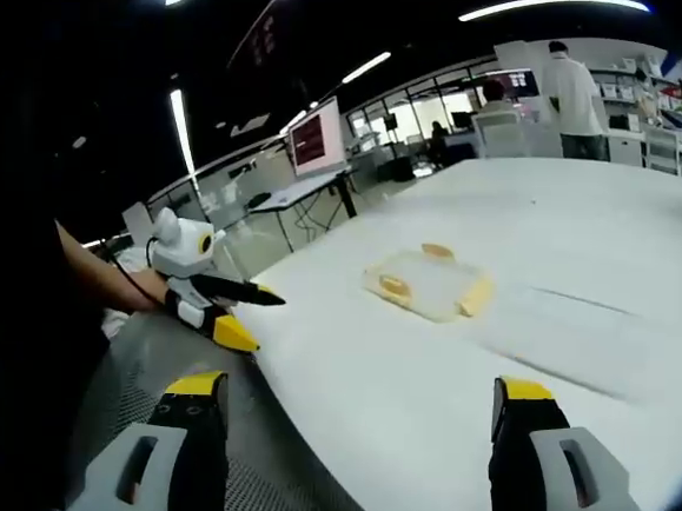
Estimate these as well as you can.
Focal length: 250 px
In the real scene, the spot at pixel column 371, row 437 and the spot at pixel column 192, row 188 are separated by 551.2 cm, point to point.
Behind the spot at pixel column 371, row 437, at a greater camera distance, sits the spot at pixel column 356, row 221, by 56.4 cm.
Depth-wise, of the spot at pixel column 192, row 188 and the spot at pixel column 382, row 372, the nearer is the spot at pixel column 382, row 372.
